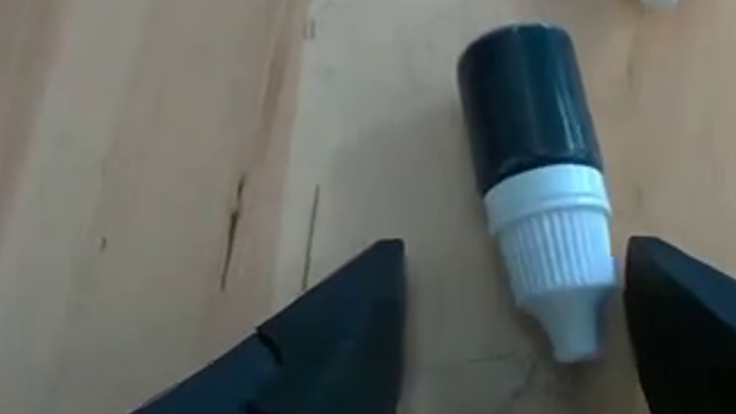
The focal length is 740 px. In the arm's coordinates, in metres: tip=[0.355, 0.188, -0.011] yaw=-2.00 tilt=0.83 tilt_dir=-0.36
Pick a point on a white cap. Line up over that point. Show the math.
White cap: at (552, 230)
Where the gripper would land: (533, 278)
Offset right in the picture: about 0.002 m
Offset up in the picture: about 0.002 m
Picture right, in the arm's axes = (cos(yaw), sin(yaw)) = (cos(-2.00), sin(-2.00)) = (-0.416, -0.909)
Picture up, in the arm's axes = (-sin(yaw), cos(yaw)) = (0.909, -0.416)
Move = offset right * picture right + offset up * picture up = 0.002 * (-0.416, -0.909) + 0.002 * (0.909, -0.416) = (0.001, -0.003) m
Goal = tip + move = (0.355, 0.188) + (0.001, -0.003) = (0.356, 0.185) m
Distance to move = sqrt(0.001^2 + (-0.003)^2) = 0.003 m
Lined up before the move (within 0.02 m)? 0.003 < 0.02, so yes
